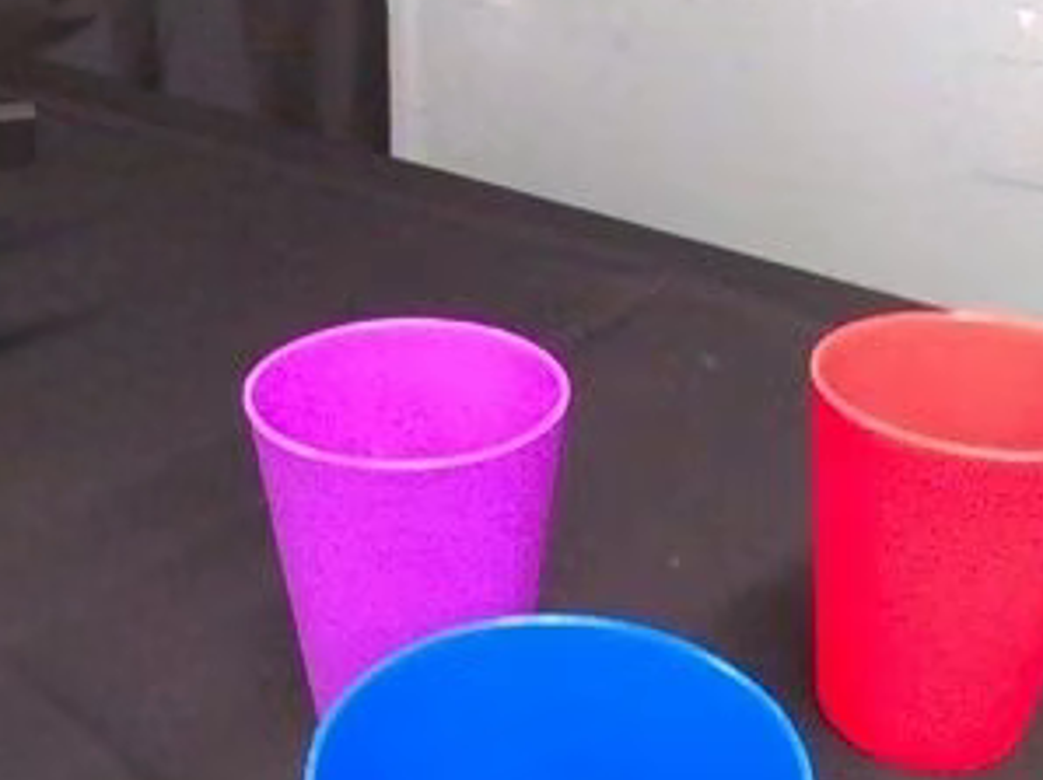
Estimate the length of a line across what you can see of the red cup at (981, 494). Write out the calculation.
Physical size ≈ 9.6 cm
Endpoints: (981, 316), (981, 767)
Size in the image = 767 - 316 = 451 px
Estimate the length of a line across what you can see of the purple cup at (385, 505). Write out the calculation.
Physical size ≈ 5.7 cm
Endpoints: (273, 532), (559, 465)
Size in the image = sqrt((559 - 273)^2 + (532 - 465)^2) = 294 px
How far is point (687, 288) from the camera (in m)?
0.520
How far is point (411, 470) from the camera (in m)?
0.242
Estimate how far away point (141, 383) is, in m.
0.459
